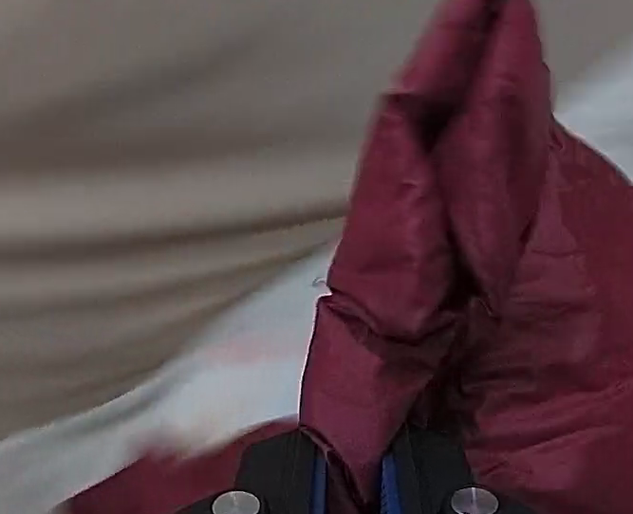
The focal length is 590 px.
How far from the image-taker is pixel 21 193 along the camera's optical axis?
411 mm

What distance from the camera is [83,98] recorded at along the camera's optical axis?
0.39m

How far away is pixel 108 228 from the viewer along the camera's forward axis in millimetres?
445

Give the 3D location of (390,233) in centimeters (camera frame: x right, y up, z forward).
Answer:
(1.2, 0.4, 9.6)

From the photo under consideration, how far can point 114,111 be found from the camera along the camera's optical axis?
399 millimetres

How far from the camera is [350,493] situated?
0.306 ft

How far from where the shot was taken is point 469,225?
9.7 cm

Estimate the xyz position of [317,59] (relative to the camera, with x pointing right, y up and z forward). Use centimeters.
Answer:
(0.0, 14.2, 40.6)

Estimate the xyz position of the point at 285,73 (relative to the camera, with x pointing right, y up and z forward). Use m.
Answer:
(-0.023, 0.132, 0.410)

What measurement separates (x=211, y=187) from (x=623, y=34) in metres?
0.34

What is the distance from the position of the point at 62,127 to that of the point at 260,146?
0.15 meters

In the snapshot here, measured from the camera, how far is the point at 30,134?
0.39 metres

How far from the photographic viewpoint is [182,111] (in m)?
0.41

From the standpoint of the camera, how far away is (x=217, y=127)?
1.395ft

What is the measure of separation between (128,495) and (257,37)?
1.100 feet
